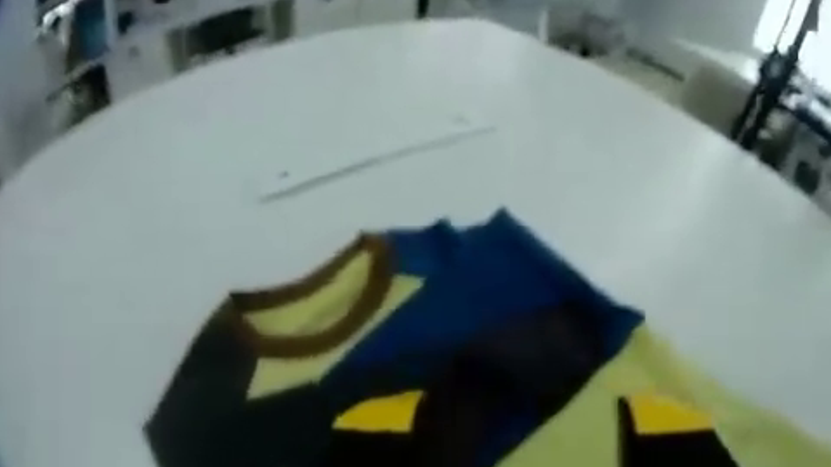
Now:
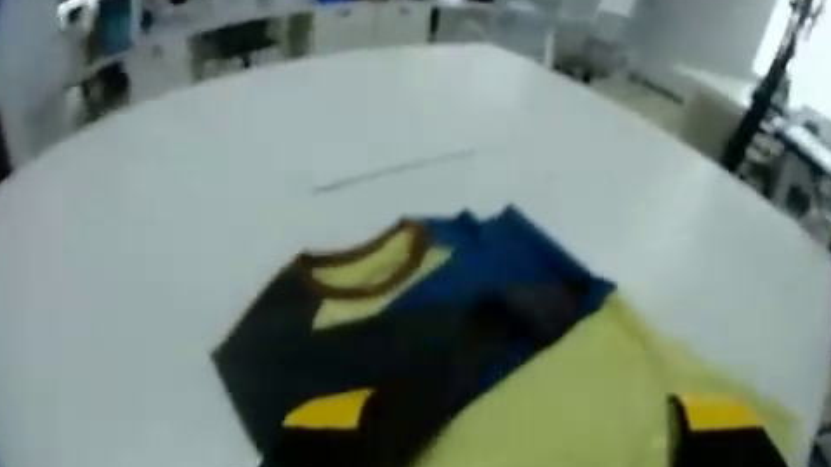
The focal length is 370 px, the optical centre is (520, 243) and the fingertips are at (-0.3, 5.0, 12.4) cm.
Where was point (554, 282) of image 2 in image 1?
[557, 314]
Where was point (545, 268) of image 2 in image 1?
[545, 294]
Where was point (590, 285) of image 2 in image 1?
[612, 319]
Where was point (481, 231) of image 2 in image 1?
[461, 247]
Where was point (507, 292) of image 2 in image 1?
[494, 334]
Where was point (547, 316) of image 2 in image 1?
[550, 367]
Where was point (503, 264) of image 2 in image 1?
[490, 292]
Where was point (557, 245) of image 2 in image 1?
[559, 260]
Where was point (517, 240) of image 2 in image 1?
[508, 256]
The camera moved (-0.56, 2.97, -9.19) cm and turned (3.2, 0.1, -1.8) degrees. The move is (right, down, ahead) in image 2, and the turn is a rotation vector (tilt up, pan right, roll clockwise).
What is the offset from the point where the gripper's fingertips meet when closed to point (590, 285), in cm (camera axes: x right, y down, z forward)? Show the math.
Match in image 1: (612, 319)
Lens distortion: small
Corrected for the turn = (612, 319) rotated by (-3.2, -0.1, 1.8) degrees = (610, 344)
Disparity in y = 344 - 285 = 59 px
Pixels from centre = 344 - 243 = 101 px
Depth = (focal length · move down - pixels from centre · move ahead) / disparity = (370 · 2.97 - 101 · (-9.19)) / 59 = (1098.9 - (-928.19)) / 59 = 2027.09 / 59 = 34.4 cm
Right of the camera ≈ 6.7 cm
Down from the camera ≈ 4.0 cm
Offset = (right, down, depth) - fingertips = (6.7, 4.0, 34.4) - (-0.3, 5.0, 12.4) = (7.0, -1.0, 22.0) cm
Is that point where the fingertips would close? no
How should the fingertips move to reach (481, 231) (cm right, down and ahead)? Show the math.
Match in image 1: (461, 247)
Lens distortion: small
Corrected for the turn = (461, 247) rotated by (-3.2, -0.1, 1.8) degrees = (460, 266)
Disparity in y = 266 - 231 = 35 px
Pixels from centre = 266 - 243 = 23 px
Depth = (focal length · move down - pixels from centre · move ahead) / disparity = (370 · 2.97 - 23 · (-9.19)) / 35 = (1098.9 - (-211.37)) / 35 = 1310.27 / 35 = 37.4 cm
Right of the camera = (x - centre x) · depth / focal length = (481 - 520) · 37.4 / 370 = -3.9 cm
Down from the camera = (y - centre y) · depth / focal length = (231 - 243) · 37.4 / 370 = -1.2 cm
Offset = (right, down, depth) - fingertips = (-3.9, -1.2, 37.4) - (-0.3, 5.0, 12.4) = (-3.6, -6.2, 25.0) cm
Is that point where the fingertips would close? no
